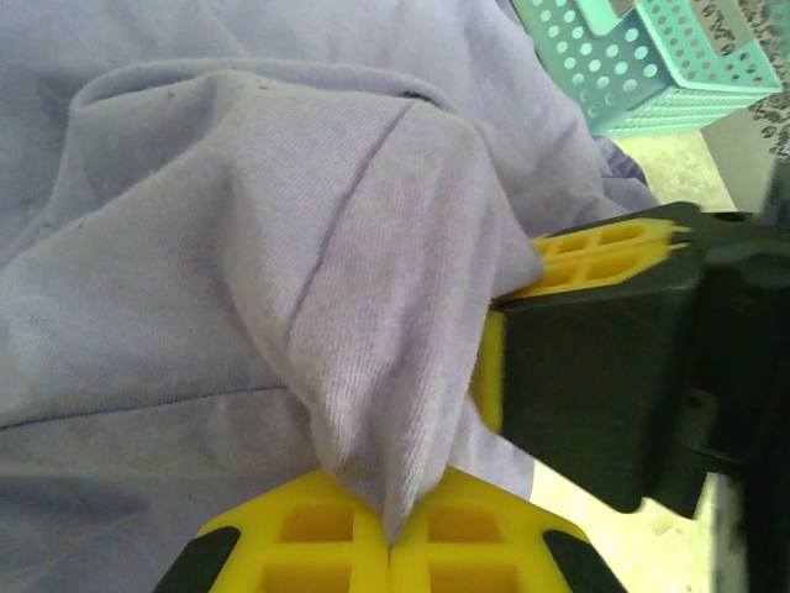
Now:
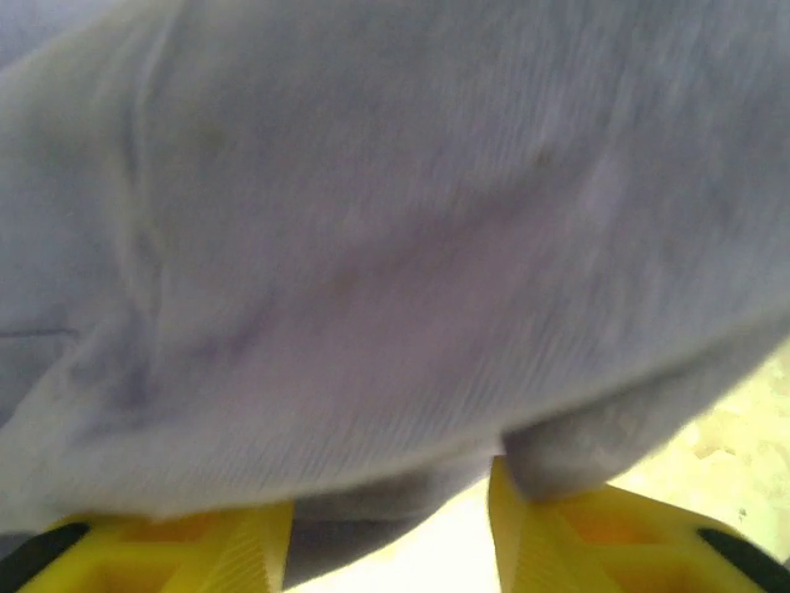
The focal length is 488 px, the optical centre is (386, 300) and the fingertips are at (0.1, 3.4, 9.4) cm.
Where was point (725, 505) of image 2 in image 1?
[676, 581]
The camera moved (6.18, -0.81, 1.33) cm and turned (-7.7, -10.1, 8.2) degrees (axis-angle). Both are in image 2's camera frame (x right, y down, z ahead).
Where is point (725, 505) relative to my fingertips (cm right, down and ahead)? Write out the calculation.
In image 1: (676, 581)
Lens distortion: small
Without the rotation = (676, 581) rotated by (7.7, 10.1, -8.2) degrees = (820, 479)
Parallax in x = 820 − 725 = 95 px
Pixels from centre = 820 − 386 = 434 px
Depth = (focal length × move right − pixels from centre × move ahead) / parallax = (488 × 6.18 − 434 × 1.33) / 95 = (3015.84 − 577.22) / 95 = 2438.62 / 95 = 25.7 cm
Right of the camera ≈ 18.1 cm
Down from the camera ≈ 11.0 cm
Offset = (right, down, depth) − fingertips = (18.1, 11.0, 25.7) − (0.1, 3.4, 9.4) = (18.0, 7.6, 16.3) cm
Would closing now pinch that exact spot? no
